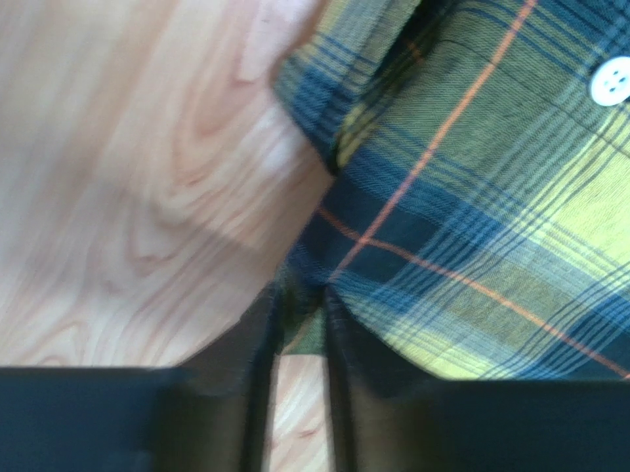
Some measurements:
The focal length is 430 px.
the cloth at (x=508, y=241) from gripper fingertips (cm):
9.1
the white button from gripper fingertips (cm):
13.6
